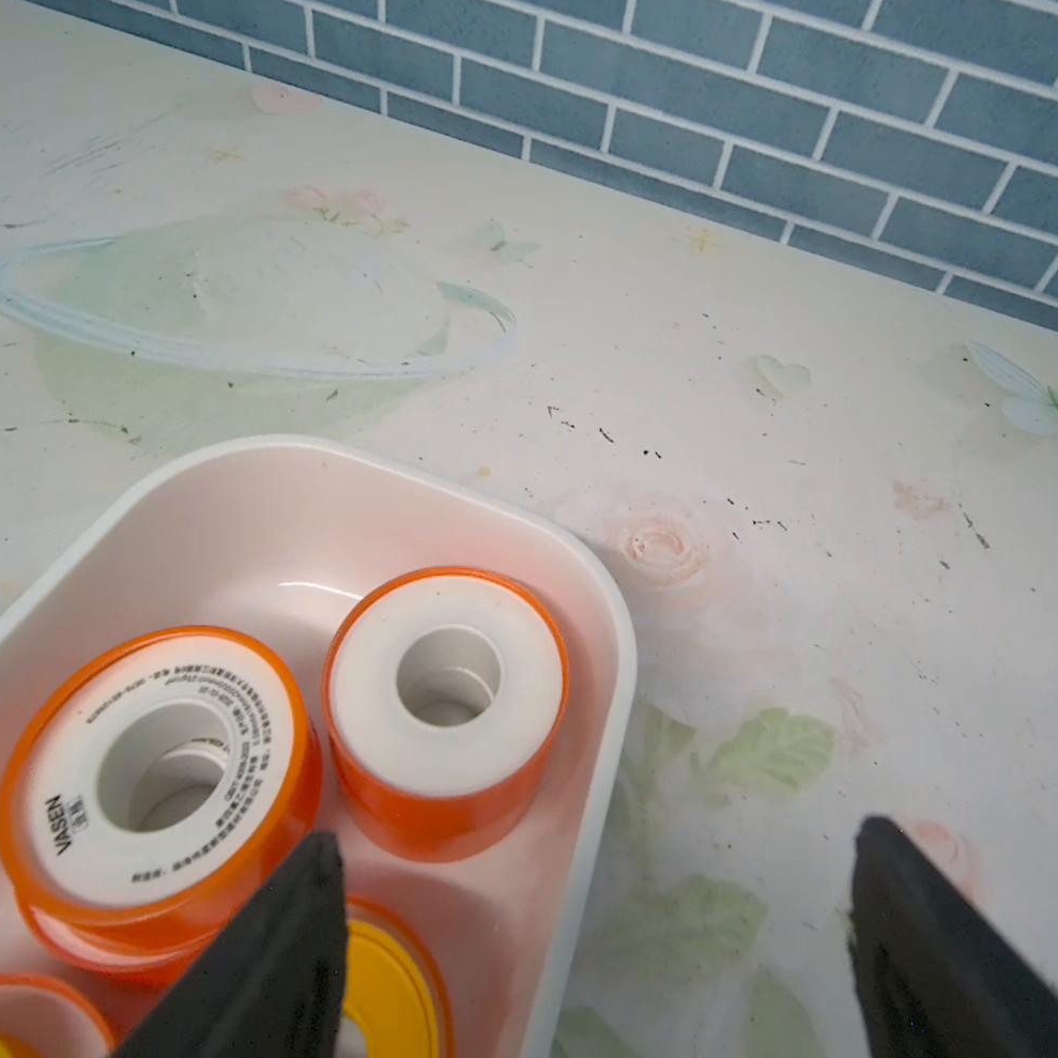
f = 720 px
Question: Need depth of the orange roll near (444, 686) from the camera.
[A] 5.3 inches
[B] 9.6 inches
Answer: [B] 9.6 inches

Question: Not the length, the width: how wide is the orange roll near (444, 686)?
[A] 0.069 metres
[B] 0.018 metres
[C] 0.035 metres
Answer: [A] 0.069 metres

